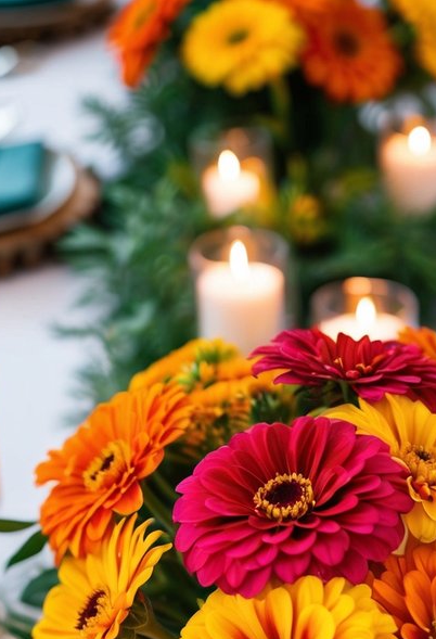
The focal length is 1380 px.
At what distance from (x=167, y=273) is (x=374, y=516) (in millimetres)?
715

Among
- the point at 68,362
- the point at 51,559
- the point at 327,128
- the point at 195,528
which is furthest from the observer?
the point at 327,128

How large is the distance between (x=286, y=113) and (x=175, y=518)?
0.95 m

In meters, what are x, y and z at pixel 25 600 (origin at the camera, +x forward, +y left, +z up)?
(0.81, 0.11, -0.17)

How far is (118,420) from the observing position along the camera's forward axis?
2.32 ft

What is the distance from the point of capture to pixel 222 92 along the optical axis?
1501mm

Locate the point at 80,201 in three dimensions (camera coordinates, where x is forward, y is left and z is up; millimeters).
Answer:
(1497, 146, 125)

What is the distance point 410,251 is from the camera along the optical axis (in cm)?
129

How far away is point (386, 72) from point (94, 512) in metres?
0.86

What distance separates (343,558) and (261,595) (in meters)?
0.04

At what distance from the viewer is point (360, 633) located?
1.82 feet

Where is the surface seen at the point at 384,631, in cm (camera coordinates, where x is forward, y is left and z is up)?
(56, -7, -13)

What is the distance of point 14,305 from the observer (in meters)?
1.36

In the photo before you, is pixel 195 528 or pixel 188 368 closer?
pixel 195 528

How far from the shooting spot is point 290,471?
61 centimetres

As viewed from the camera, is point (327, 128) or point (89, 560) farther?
point (327, 128)

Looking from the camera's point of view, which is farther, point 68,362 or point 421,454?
point 68,362

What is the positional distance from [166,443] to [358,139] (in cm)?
93

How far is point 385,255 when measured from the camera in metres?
1.28

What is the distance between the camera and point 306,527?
0.58 metres

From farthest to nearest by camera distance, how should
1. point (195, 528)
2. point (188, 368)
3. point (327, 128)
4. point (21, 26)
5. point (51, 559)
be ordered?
point (21, 26)
point (327, 128)
point (51, 559)
point (188, 368)
point (195, 528)

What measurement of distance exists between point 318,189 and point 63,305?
0.99 feet

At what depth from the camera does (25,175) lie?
147 centimetres
